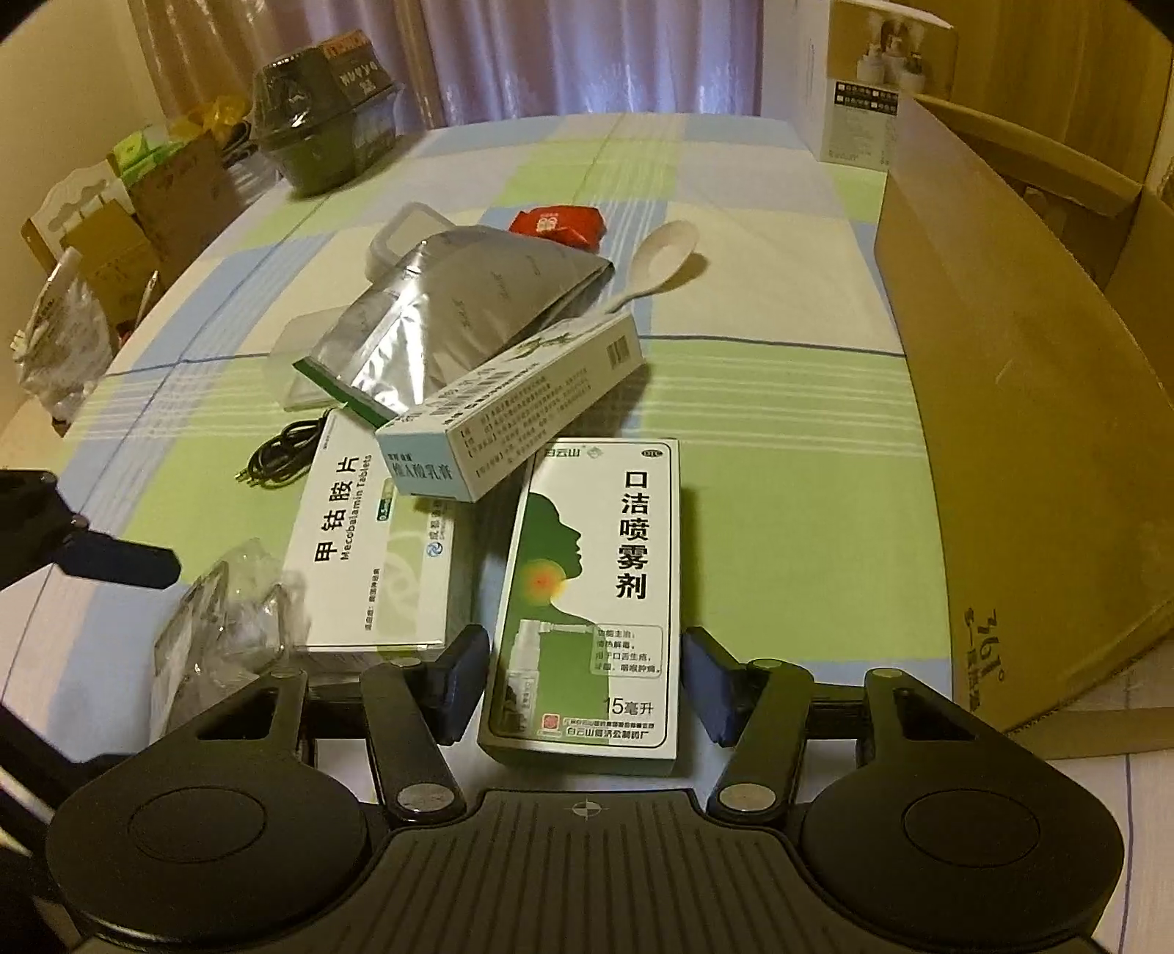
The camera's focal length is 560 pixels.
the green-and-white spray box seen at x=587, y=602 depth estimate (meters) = 0.166
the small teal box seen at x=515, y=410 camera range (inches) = 7.3
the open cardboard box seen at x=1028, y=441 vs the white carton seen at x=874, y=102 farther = white carton
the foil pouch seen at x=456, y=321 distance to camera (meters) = 0.234
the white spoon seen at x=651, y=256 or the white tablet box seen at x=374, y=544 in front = white tablet box
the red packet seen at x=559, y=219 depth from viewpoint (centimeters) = 33.9
